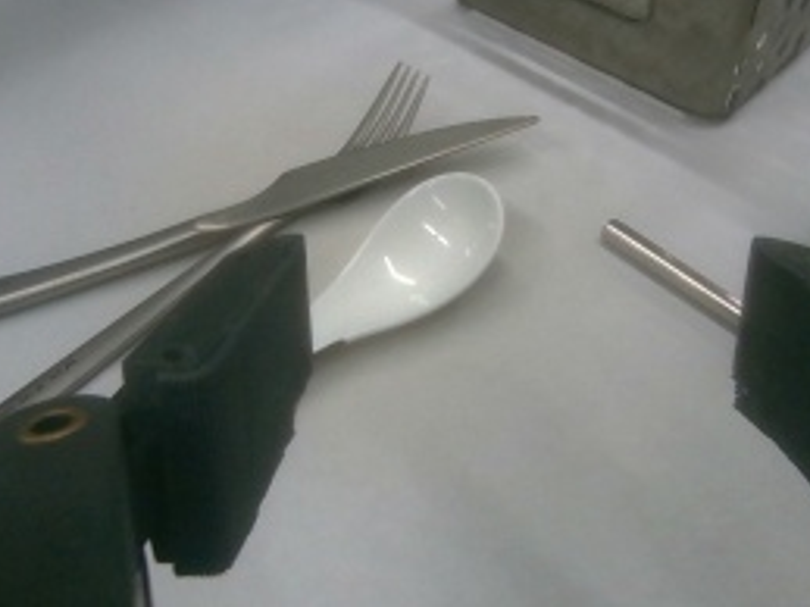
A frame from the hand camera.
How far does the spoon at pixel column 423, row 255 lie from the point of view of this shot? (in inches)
8.5 inches

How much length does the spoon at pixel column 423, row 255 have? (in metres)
0.070 metres

